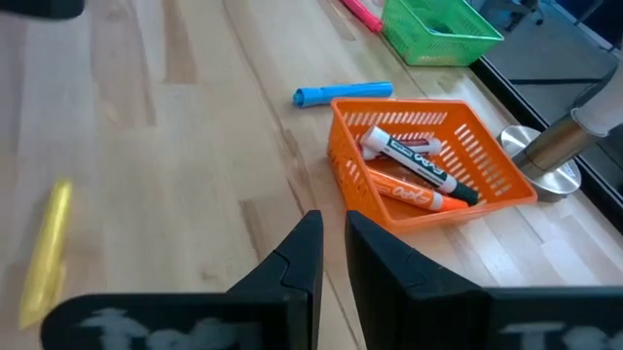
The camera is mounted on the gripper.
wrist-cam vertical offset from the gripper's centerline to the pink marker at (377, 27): Up 0.09 m
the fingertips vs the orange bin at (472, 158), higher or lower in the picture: Lower
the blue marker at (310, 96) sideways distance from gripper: Left 0.01 m
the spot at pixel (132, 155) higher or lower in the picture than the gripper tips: Higher
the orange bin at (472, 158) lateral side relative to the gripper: Right
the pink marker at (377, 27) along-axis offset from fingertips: 0.40 m
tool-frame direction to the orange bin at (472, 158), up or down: Down
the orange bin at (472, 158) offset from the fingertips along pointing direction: 0.18 m
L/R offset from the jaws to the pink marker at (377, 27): Right 0.08 m
